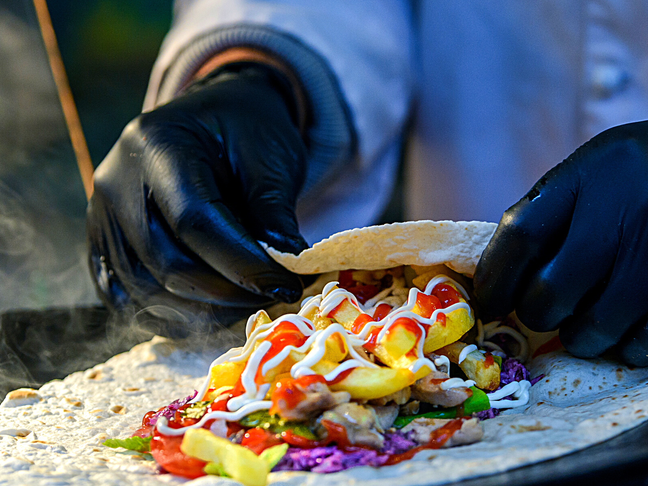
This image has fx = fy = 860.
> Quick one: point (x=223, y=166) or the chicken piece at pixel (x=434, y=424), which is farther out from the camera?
point (x=223, y=166)
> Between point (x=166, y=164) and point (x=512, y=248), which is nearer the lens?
point (x=512, y=248)
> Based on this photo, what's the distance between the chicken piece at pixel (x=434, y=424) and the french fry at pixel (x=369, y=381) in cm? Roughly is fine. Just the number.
3
